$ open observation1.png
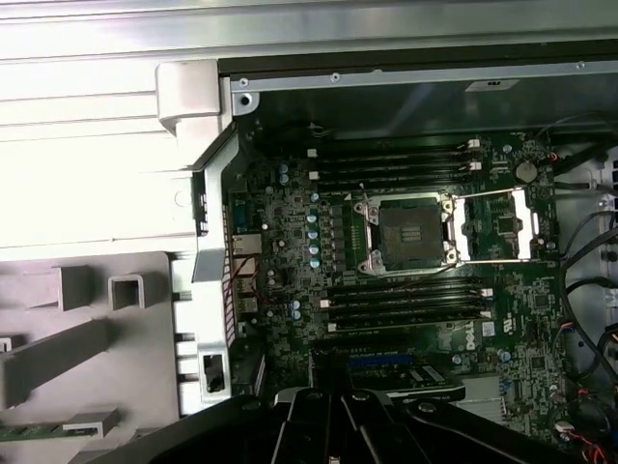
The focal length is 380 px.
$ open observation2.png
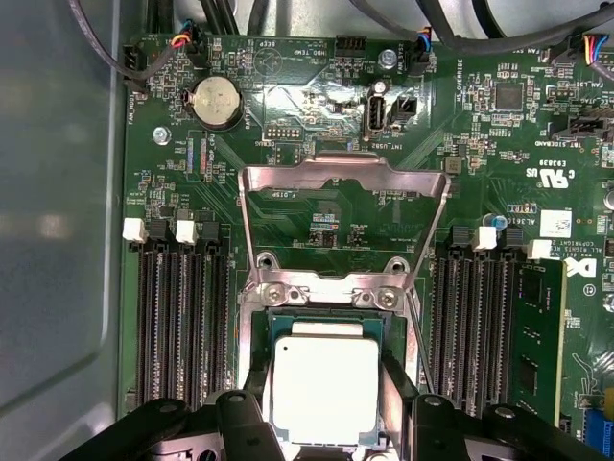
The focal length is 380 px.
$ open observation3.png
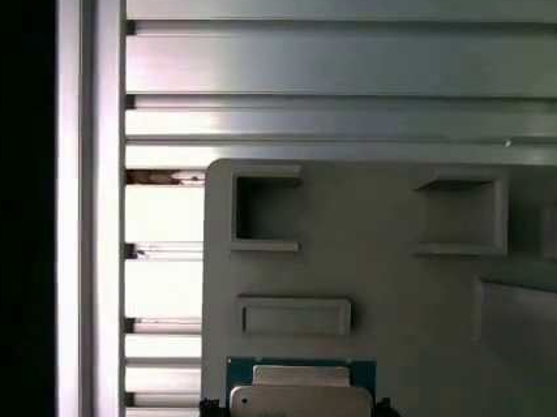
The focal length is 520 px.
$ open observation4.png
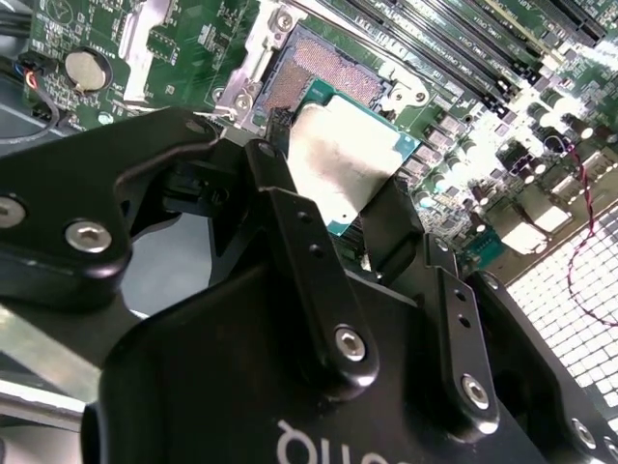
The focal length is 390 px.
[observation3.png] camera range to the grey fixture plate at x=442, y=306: 0.266 metres
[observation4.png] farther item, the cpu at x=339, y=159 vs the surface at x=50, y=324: the cpu at x=339, y=159
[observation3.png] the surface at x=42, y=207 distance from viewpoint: 1.103 metres
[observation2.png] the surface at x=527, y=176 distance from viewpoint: 0.161 metres
